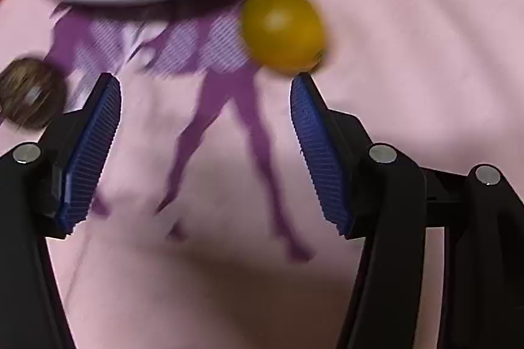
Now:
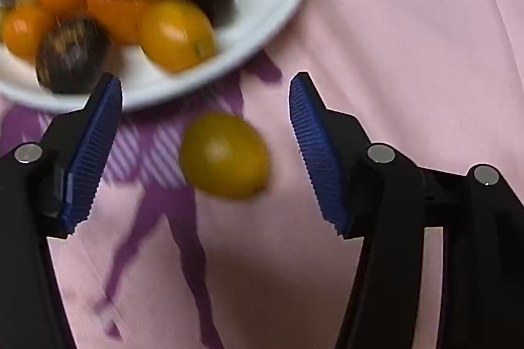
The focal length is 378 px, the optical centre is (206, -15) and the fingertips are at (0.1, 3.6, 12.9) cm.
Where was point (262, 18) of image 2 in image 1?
out of view
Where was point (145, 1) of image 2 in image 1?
out of view
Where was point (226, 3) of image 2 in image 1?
out of view
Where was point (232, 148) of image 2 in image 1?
[291, 15]
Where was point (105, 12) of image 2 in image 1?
out of view
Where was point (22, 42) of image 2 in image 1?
out of view
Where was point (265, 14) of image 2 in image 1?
out of view
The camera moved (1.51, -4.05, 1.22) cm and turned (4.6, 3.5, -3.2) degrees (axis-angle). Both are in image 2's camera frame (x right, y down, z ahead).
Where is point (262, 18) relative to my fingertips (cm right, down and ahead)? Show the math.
Same point in image 1: out of view, so can't triangulate
Depth ≈ 20.9 cm
Right of the camera = (x - centre x) × depth / focal length = (262 - 206) × 20.9 / 378 = 3.1 cm
Down from the camera = (y - centre y) × depth / focal length = (18 - (-15)) × 20.9 / 378 = 1.8 cm
Offset = (right, down, depth) - fingertips = (3.1, 1.8, 20.9) - (0.1, 3.6, 12.9) = (3.0, -1.8, 8.0) cm
Between the fingers? no
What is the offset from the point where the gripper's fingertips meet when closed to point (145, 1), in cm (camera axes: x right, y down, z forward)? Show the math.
Same point in image 1: out of view, so can't triangulate
Depth ≈ 20.0 cm
Right of the camera = (x - centre x) × depth / focal length = (145 - 206) × 20.0 / 378 = -3.2 cm
Down from the camera = (y - centre y) × depth / focal length = (1 - (-15)) × 20.0 / 378 = 0.8 cm
Offset = (right, down, depth) - fingertips = (-3.2, 0.8, 20.0) - (0.1, 3.6, 12.9) = (-3.3, -2.8, 7.1) cm
Between the fingers? no
